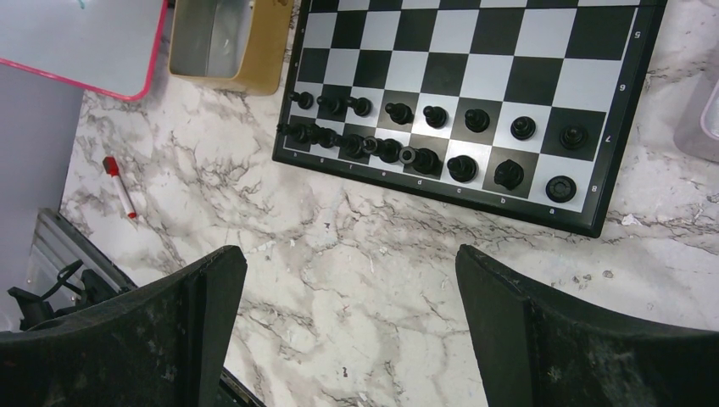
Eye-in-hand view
Input: need to line the fingers up with the board at x=537, y=59, which way, left or right?
1. left
2. right
Output: 2. right
Input: How far past the fingertips, in the pointing direction, is the board at x=537, y=59?
1. 0.15 m
2. 0.68 m
3. 0.32 m
Output: 1. 0.15 m
Input: How far is the tan container at x=228, y=40 beyond where the jaws currently end, along the gripper axis?
1. 0.06 m
2. 0.11 m
3. 0.33 m
4. 0.19 m
Output: 3. 0.33 m
